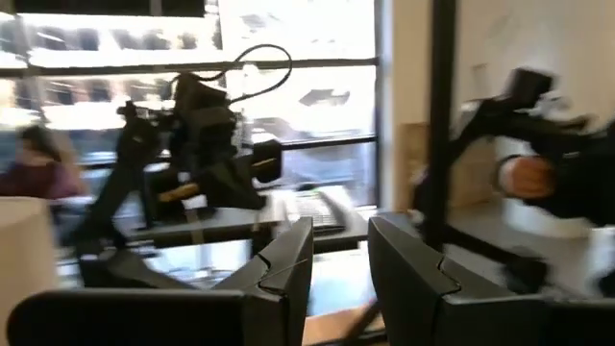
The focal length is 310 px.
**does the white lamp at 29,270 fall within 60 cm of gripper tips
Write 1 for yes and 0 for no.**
1

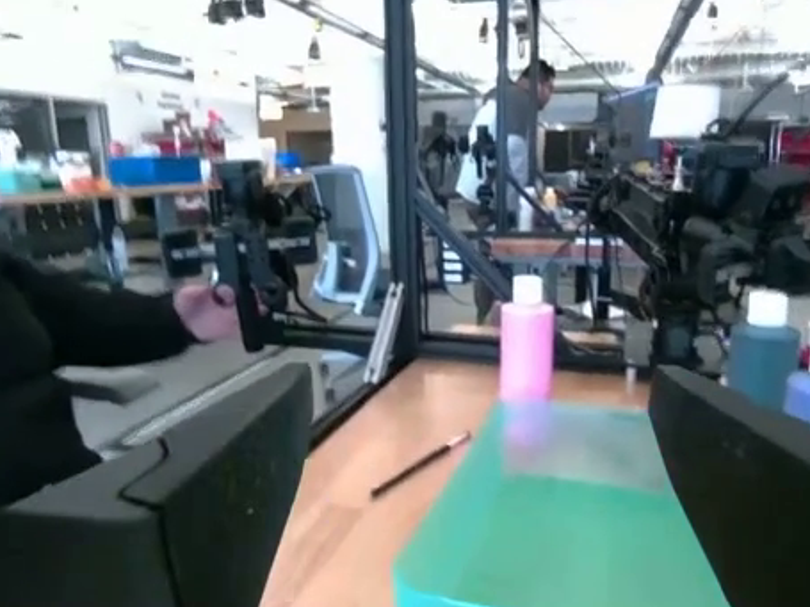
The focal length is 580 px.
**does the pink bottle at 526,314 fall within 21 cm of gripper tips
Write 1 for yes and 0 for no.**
0

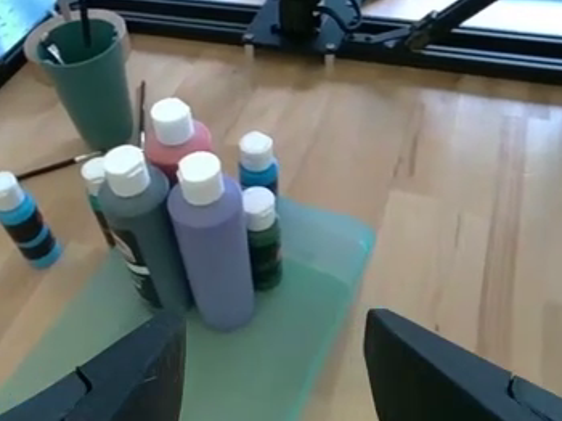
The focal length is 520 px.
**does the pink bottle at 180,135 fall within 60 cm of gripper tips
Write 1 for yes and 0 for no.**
1

